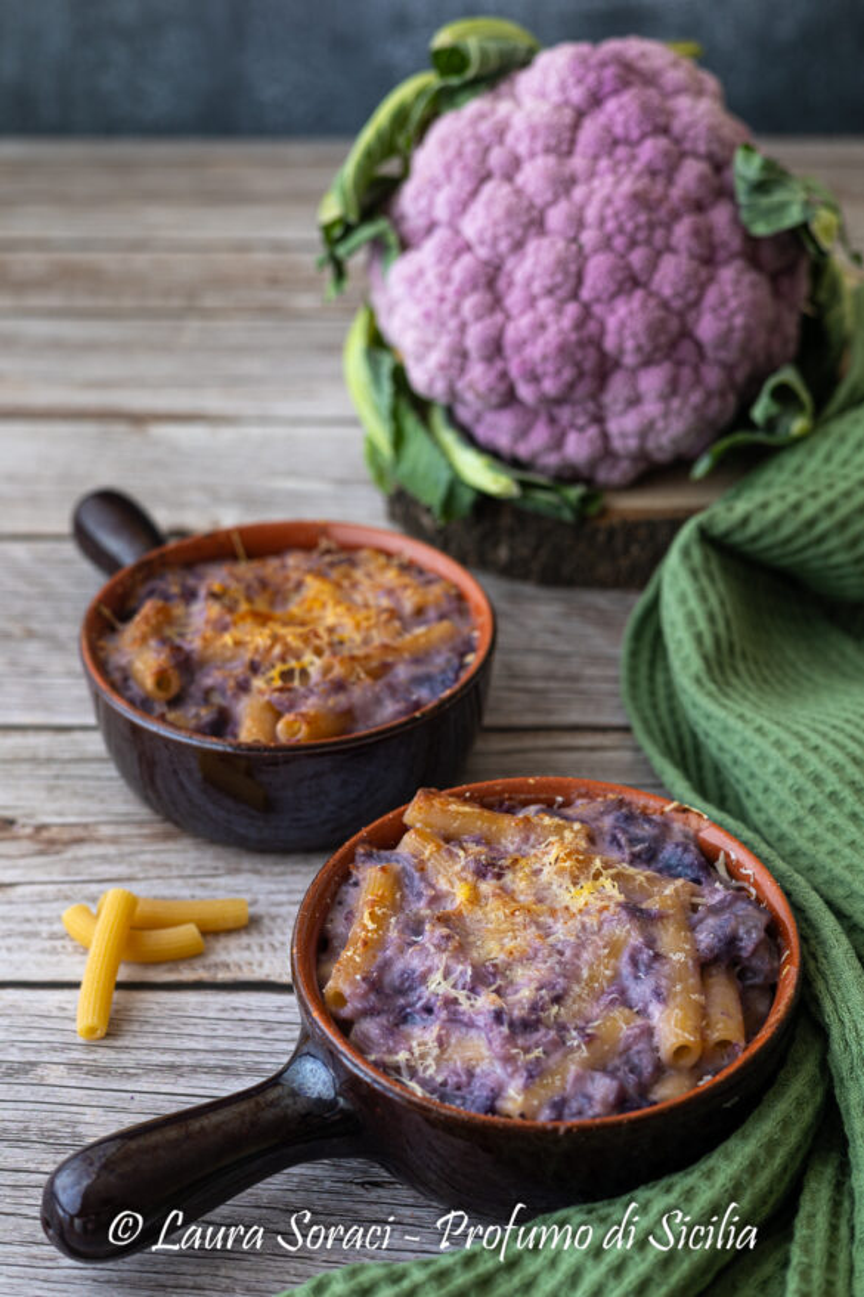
What depth does the camera see the dry yellow pasta located at x=104, y=963 at, in inches?
Answer: approx. 24.0 inches
Guess how far the baked pasta dish located at x=545, y=959 is from the lens. Answer in inches.
Answer: approx. 21.3 inches
Measure longest side of the baked pasta dish located at x=545, y=959. Answer in inches.
Answer: approx. 4.4 inches
What's your best estimate of how long the brown ceramic bowl with handle located at x=403, y=1116 is, in inches?
Answer: approx. 7.3 inches
Please tell me the depth of the purple cauliflower as seen from the camera. Answer in inches.
Answer: approx. 30.1 inches
